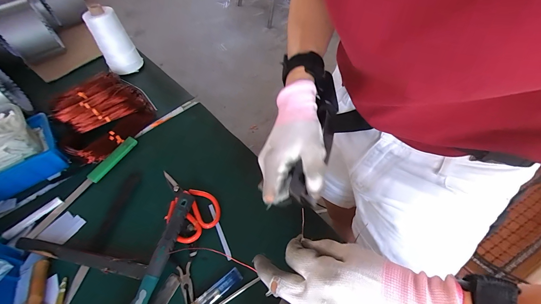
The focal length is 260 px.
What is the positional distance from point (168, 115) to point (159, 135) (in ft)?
0.215

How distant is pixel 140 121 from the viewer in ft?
1.994

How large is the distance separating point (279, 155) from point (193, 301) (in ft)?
0.894

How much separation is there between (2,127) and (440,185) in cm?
73.3

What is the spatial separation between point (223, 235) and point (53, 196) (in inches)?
13.71

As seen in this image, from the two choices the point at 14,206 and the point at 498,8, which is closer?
the point at 498,8

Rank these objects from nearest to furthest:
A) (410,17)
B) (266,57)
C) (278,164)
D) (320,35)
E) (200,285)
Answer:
(410,17)
(278,164)
(320,35)
(200,285)
(266,57)

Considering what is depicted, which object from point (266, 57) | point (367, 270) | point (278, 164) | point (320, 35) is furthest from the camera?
point (266, 57)

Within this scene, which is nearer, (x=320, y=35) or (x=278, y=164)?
(x=278, y=164)

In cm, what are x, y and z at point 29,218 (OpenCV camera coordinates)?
(-44.2, 12.1, 47.7)

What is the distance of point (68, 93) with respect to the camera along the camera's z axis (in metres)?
0.635

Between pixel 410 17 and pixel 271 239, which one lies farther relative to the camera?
pixel 271 239

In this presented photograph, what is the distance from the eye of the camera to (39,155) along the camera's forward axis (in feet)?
1.599

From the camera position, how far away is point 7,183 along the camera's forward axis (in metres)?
0.475

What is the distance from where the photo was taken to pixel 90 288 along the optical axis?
408 millimetres

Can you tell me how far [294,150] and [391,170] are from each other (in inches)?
6.80

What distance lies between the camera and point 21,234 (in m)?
0.460

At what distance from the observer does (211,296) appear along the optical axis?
39.1 centimetres

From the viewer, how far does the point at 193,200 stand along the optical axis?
472 millimetres

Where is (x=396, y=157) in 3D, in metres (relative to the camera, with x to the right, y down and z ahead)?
(0.169, 0.008, 0.349)

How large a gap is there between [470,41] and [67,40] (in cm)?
112.1

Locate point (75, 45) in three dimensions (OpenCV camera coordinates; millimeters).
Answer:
(-686, -376, 912)

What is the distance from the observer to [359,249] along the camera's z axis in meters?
0.238
